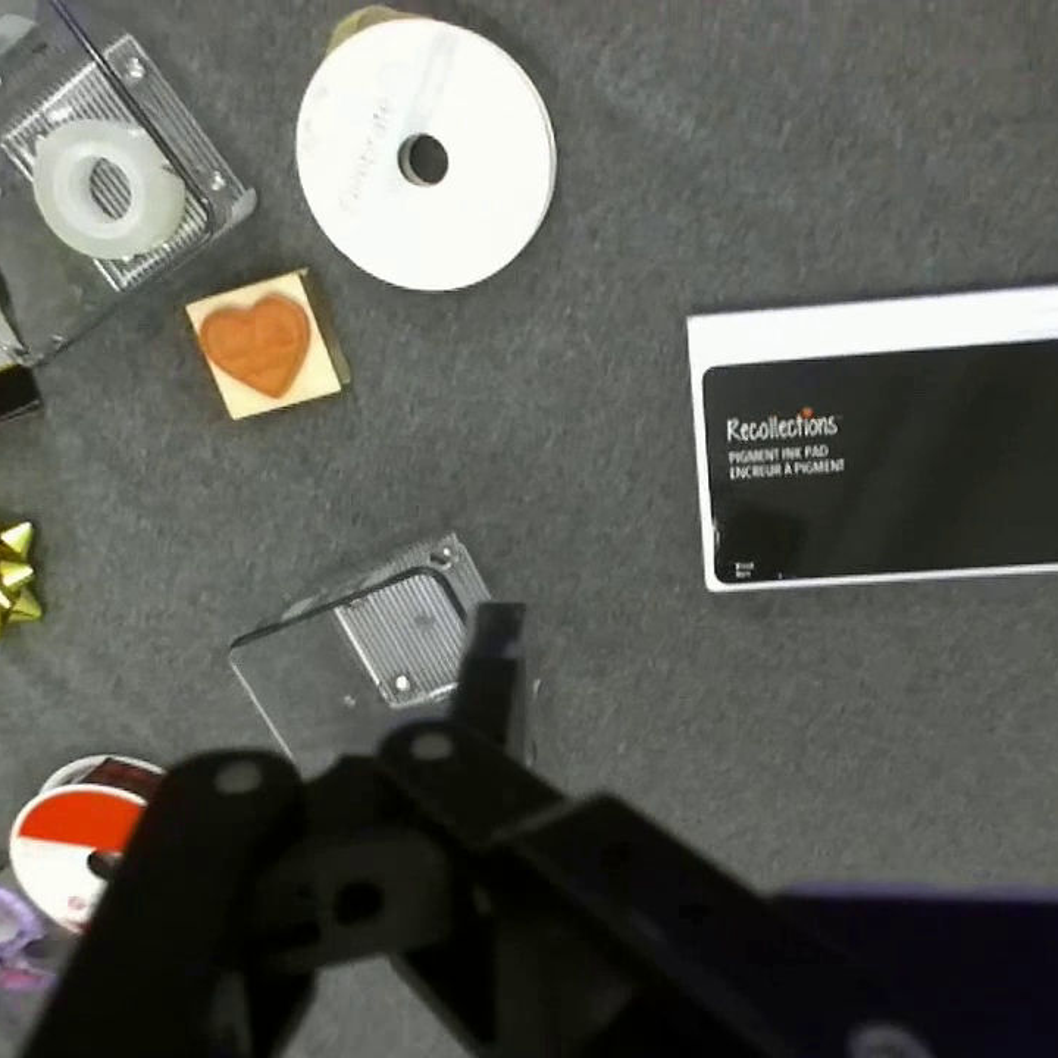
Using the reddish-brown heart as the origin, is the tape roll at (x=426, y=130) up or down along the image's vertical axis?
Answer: up
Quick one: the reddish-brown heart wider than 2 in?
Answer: Nope.
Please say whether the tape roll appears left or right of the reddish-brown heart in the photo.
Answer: right
